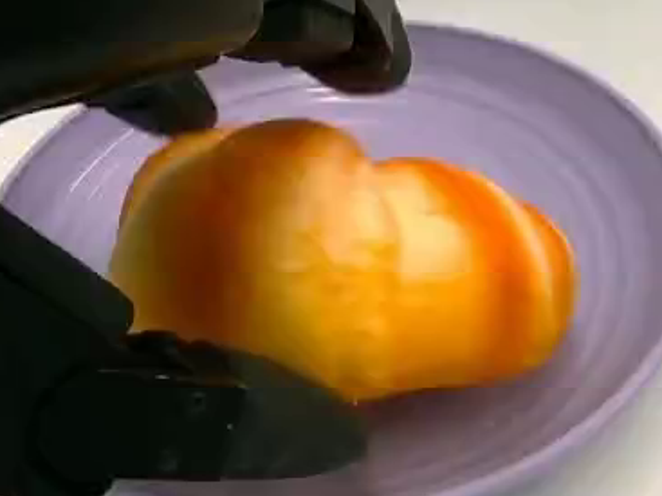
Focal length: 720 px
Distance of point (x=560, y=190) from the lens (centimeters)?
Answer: about 21 centimeters
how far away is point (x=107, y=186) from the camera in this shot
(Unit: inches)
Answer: about 9 inches
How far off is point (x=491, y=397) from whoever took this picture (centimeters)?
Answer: about 17 centimeters
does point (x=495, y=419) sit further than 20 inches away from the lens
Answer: no
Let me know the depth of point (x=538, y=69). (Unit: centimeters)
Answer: about 22 centimeters
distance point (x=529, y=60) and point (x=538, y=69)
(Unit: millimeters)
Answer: about 4 millimeters
